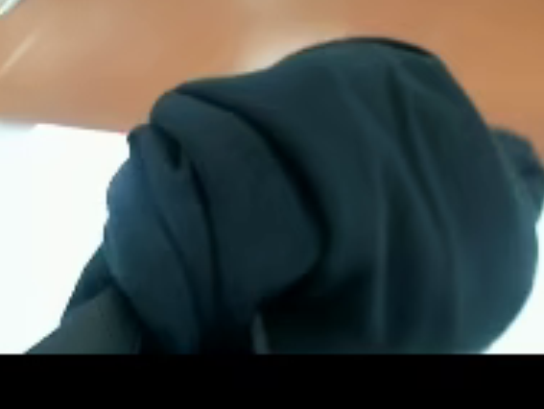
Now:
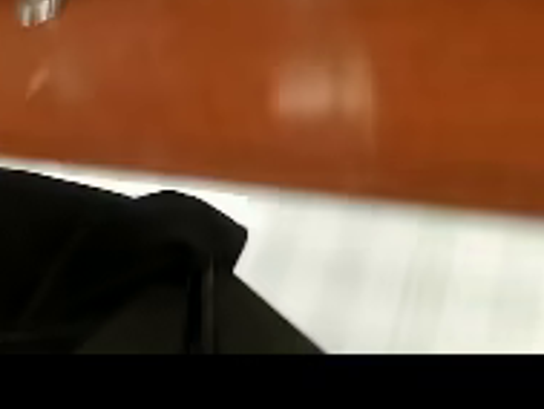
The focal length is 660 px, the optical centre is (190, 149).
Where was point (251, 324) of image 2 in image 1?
on the gripper
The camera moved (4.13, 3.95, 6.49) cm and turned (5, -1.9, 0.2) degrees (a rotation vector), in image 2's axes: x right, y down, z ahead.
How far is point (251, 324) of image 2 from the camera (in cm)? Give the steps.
In image 1: it moves with the camera, so can't triangulate
Estimated depth ~ 14.5 cm
